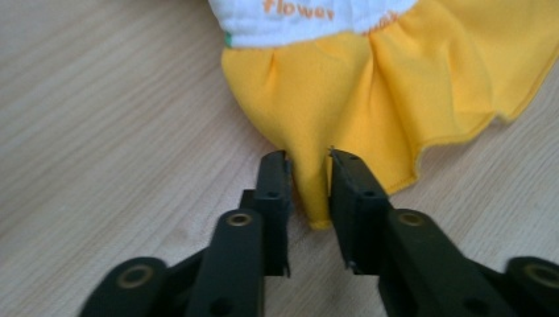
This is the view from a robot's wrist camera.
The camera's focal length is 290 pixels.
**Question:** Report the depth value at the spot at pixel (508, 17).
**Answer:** about 14.3 centimetres

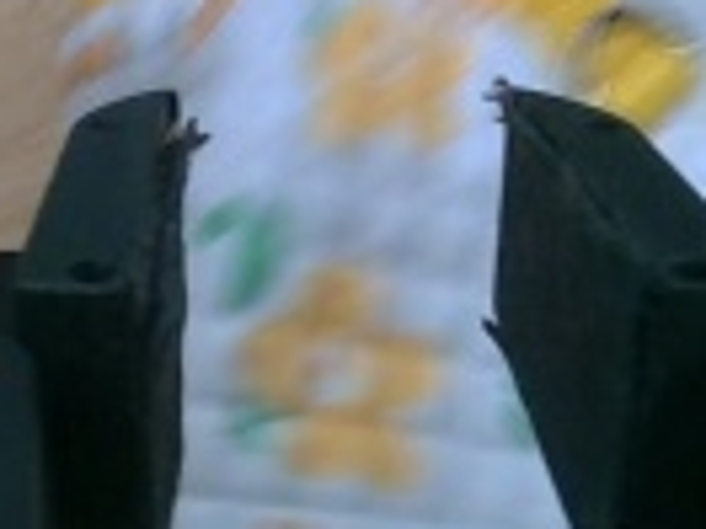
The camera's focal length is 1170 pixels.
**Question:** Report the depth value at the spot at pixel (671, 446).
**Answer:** about 7.9 centimetres

